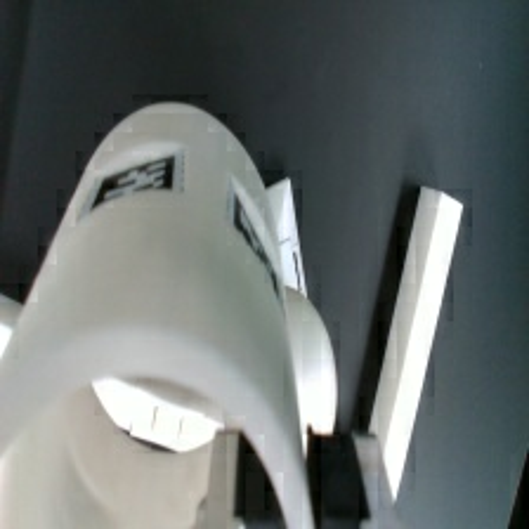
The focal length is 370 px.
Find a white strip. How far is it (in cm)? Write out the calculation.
Position in the image: (438, 216)
Edge pixels: (388, 338), (429, 347)
Apparent size = √((429 - 388)² + (347 - 338)²) = 42 px
True size ≈ 3.4 cm
Depth = focal length × true size / apparent size = 370 × 3.4 / 42 = 30.0 cm
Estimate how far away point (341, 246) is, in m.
0.324
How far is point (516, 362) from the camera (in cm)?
36.4
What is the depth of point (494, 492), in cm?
37.6
